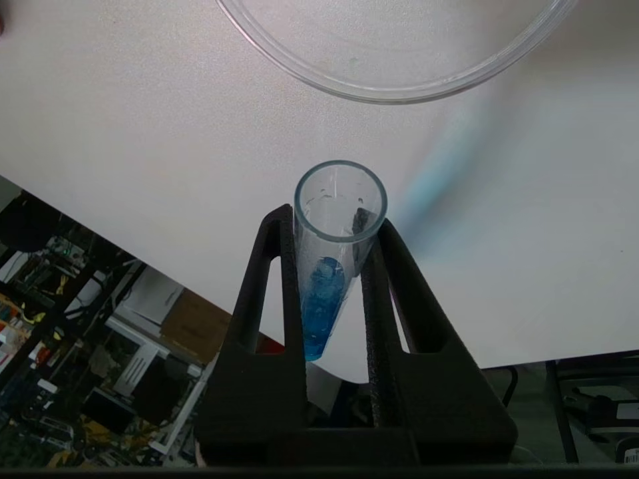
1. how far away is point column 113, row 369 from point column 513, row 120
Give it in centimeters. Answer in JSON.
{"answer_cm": 295.7}
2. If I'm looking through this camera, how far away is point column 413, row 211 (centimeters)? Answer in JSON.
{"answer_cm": 21.1}
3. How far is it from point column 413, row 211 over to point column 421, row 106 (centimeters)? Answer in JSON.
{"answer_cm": 6.2}
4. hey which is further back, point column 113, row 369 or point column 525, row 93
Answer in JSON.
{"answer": "point column 113, row 369"}
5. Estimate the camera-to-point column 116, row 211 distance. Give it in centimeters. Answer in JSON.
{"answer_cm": 37.5}
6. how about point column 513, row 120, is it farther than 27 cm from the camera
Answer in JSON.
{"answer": false}
